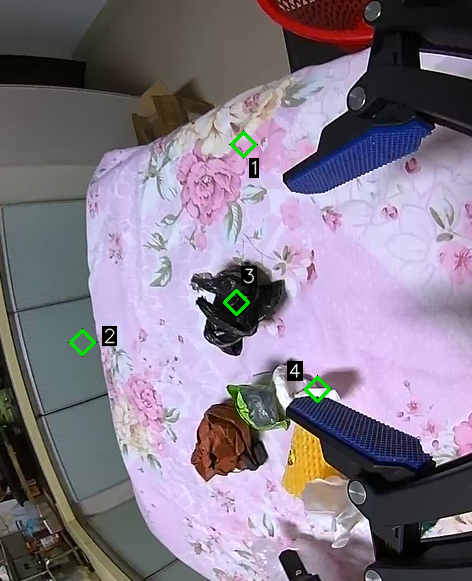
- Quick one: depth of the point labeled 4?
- ~225 millimetres
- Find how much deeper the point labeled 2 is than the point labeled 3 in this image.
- ~834 millimetres
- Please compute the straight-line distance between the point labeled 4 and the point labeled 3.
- ~87 millimetres
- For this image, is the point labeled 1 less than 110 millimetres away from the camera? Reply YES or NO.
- NO
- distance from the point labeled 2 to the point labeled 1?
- ~1041 millimetres
